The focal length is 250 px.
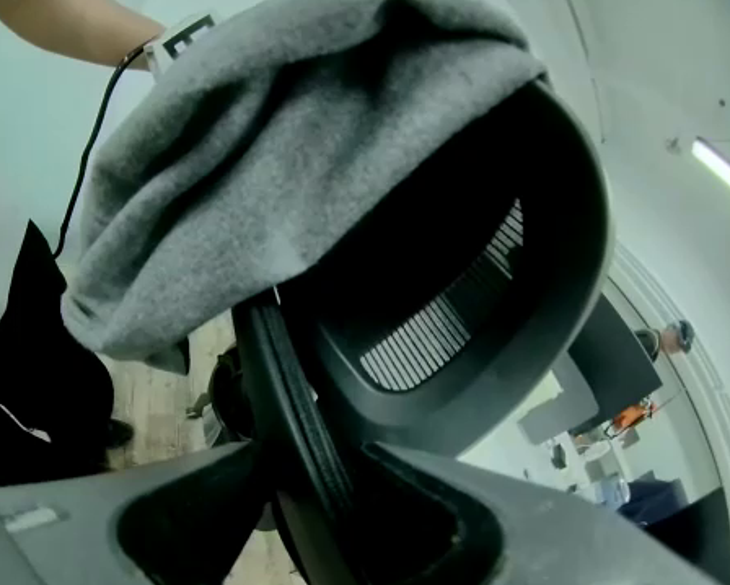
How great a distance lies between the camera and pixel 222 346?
118.1 centimetres

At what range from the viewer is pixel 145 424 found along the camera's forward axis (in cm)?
67.0

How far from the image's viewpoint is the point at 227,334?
1.25m

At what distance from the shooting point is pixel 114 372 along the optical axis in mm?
714

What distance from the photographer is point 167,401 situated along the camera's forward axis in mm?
792

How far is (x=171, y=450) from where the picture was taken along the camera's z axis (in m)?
0.67
